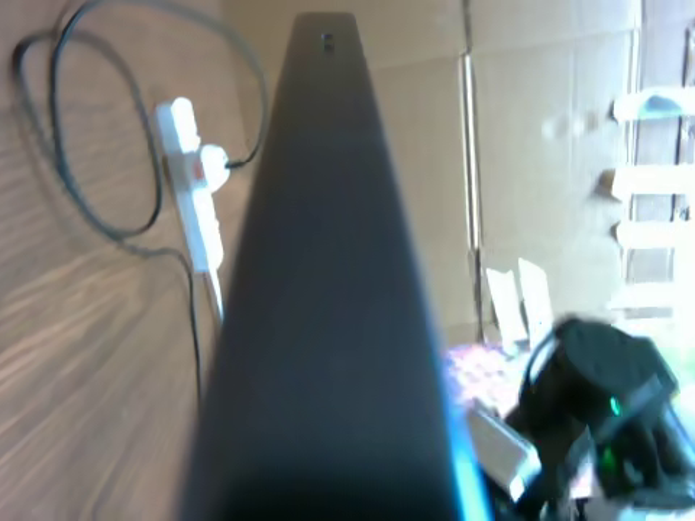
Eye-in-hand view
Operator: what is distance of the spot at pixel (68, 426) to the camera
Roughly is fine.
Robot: 326 mm
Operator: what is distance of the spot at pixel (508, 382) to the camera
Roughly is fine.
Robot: 1088 mm
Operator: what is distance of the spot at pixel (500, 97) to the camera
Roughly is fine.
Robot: 908 mm
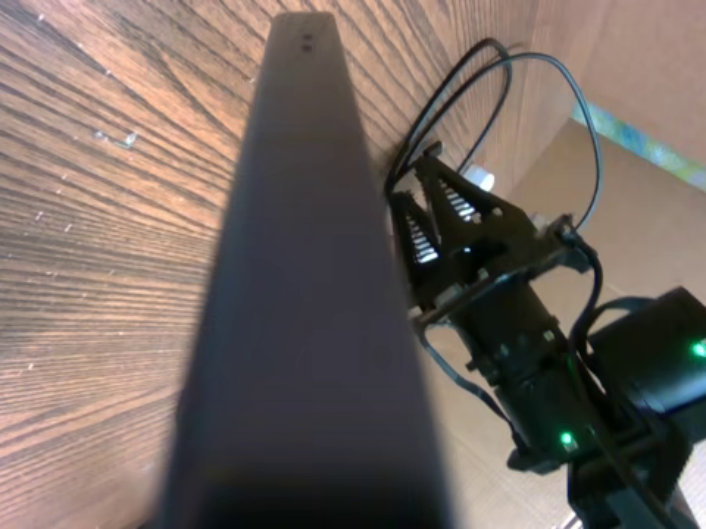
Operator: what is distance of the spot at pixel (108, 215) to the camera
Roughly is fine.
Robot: 168 mm
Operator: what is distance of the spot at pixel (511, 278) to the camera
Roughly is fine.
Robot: 299 mm
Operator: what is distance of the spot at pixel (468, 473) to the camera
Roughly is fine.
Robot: 903 mm
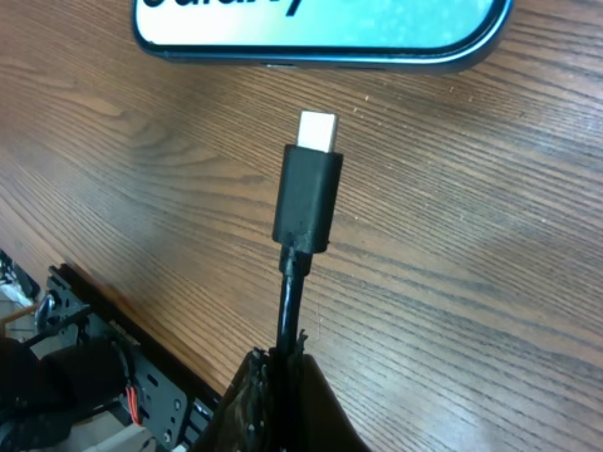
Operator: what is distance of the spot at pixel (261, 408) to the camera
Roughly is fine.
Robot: 67 mm
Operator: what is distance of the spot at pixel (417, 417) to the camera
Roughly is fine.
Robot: 279 mm
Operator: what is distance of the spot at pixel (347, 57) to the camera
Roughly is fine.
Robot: 67 mm
